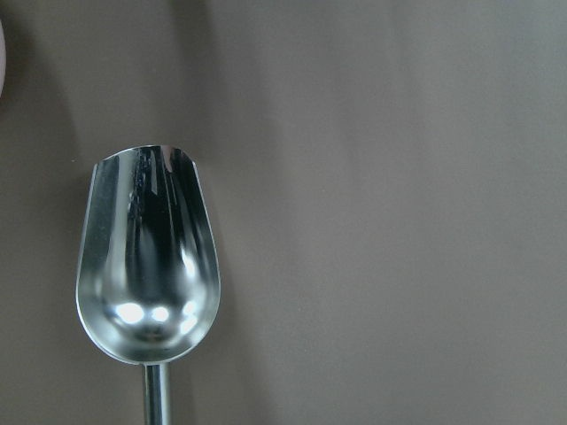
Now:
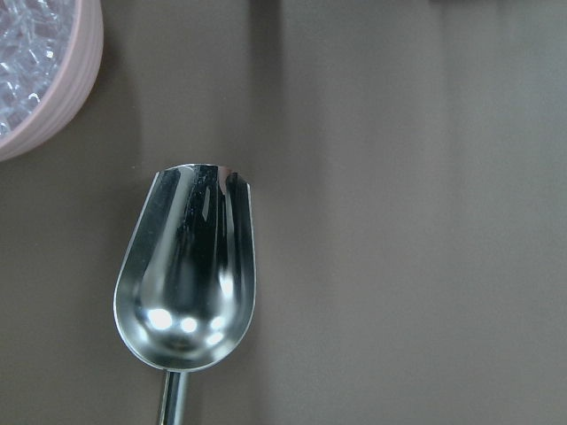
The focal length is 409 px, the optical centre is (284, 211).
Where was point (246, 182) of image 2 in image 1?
[190, 158]
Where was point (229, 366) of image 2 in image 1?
[212, 344]
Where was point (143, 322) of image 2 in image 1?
[112, 320]
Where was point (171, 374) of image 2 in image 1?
[149, 367]
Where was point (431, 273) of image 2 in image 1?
[400, 219]
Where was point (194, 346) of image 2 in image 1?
[170, 334]
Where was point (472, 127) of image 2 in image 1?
[423, 59]
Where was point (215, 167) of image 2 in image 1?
[157, 147]
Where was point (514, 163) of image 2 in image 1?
[472, 90]
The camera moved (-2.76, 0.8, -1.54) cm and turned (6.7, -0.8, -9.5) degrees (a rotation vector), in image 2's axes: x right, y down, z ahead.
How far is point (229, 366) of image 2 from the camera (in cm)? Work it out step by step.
Match in image 1: (212, 344)
Lens distortion: small
Corrected for the turn = (212, 344) rotated by (-6.7, 0.8, 9.5) degrees = (189, 384)
Shift in x = 189 − 229 = -40 px
Pixels from centre = 189 − 284 = -95 px
Depth = (focal length × move right − pixels from centre × move ahead) ÷ shift = (409 × (-2.76) − (-95) × (-1.54)) ÷ (-40) = (-1128.84 − 146.3) ÷ (-40) = -1275.14 ÷ (-40) = 31.9 cm
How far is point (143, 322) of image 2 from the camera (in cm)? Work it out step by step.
Match in image 1: (112, 320)
Lens distortion: small
Corrected for the turn = (112, 320) rotated by (-6.7, 0.8, 9.5) degrees = (93, 341)
Shift in x = 93 − 143 = -50 px
Pixels from centre = 93 − 284 = -191 px
Depth = (focal length × move right − pixels from centre × move ahead) ÷ shift = (409 × (-2.76) − (-191) × (-1.54)) ÷ (-50) = (-1128.84 − 294.14) ÷ (-50) = -1422.98 ÷ (-50) = 28.5 cm
